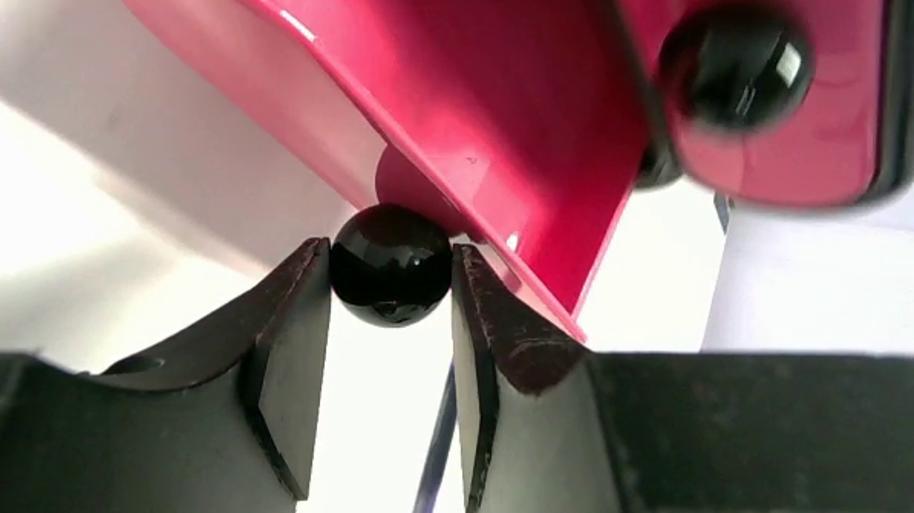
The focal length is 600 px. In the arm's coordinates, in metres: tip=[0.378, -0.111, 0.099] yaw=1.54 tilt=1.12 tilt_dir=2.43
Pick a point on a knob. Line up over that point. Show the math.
Knob: at (388, 254)
Going straight down, the gripper lands at: (391, 255)
Error right in the picture: about -0.007 m
Error up in the picture: about 0.002 m
Picture right, in the arm's axes = (cos(yaw), sin(yaw)) = (cos(1.54), sin(1.54)) = (0.031, 1.000)
Picture up, in the arm's axes = (-sin(yaw), cos(yaw)) = (-1.000, 0.031)
Move = error right * picture right + error up * picture up = -0.007 * (0.031, 1.000) + 0.002 * (-1.000, 0.031) = (-0.002, -0.007) m
Goal = tip + move = (0.378, -0.111) + (-0.002, -0.007) = (0.376, -0.118) m
Length of the move = sqrt((-0.002)^2 + (-0.007)^2) = 0.007 m
Lined up to begin with (within 0.02 m)? 0.007 < 0.02, so yes
